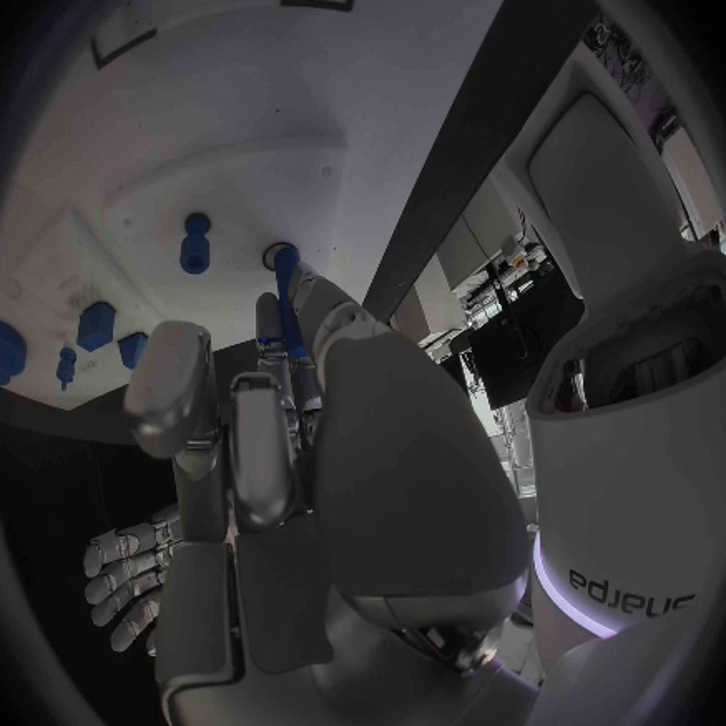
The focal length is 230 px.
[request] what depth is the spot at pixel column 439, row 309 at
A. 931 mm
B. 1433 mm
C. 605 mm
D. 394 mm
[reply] B
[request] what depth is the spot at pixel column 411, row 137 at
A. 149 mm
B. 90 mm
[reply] B
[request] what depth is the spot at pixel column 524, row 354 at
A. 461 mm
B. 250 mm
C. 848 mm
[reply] C
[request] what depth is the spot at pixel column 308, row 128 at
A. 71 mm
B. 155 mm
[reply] A
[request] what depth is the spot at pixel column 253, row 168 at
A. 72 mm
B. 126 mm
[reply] A
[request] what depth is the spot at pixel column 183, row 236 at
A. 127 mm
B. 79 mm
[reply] B
